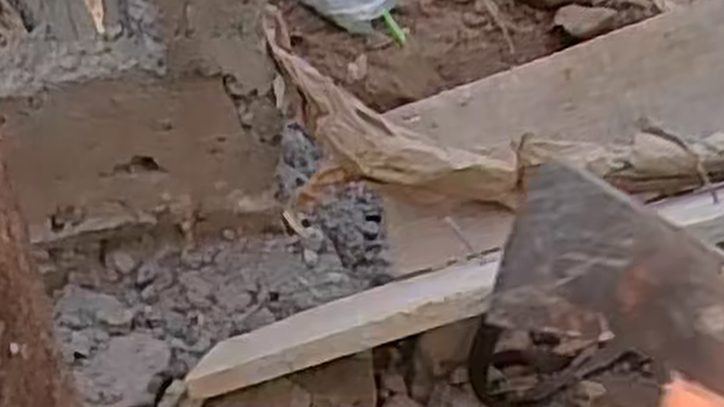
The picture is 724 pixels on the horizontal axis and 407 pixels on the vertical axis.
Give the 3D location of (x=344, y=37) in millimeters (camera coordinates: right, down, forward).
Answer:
(-26, -242, 1421)

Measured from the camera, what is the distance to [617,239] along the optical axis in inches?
9.58

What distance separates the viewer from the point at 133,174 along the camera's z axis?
0.866 meters

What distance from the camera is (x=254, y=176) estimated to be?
0.909 m

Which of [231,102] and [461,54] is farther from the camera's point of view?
[461,54]

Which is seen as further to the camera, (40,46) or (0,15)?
(0,15)

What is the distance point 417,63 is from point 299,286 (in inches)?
22.76

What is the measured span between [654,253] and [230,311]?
68.8 centimetres

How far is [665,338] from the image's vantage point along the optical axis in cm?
23.0

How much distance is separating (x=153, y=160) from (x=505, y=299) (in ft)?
2.100

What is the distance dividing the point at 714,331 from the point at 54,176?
71.4 cm

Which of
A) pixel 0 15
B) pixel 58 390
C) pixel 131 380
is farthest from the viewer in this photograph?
pixel 0 15

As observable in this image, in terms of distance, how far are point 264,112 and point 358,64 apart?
21.22 inches

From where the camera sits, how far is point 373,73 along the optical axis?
1.374m

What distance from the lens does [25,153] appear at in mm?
815

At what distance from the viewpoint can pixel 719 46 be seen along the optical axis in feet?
3.074

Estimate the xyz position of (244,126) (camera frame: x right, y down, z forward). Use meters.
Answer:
(-0.106, -0.070, 0.868)

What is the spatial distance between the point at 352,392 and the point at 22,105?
1.235 ft

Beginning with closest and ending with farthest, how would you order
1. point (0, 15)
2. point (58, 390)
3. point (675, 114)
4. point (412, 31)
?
point (58, 390), point (675, 114), point (0, 15), point (412, 31)

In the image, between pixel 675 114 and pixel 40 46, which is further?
pixel 675 114

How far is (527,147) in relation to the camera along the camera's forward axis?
0.894 m

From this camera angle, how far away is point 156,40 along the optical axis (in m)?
0.789

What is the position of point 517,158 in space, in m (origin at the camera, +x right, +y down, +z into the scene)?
(0.140, -0.040, 0.892)
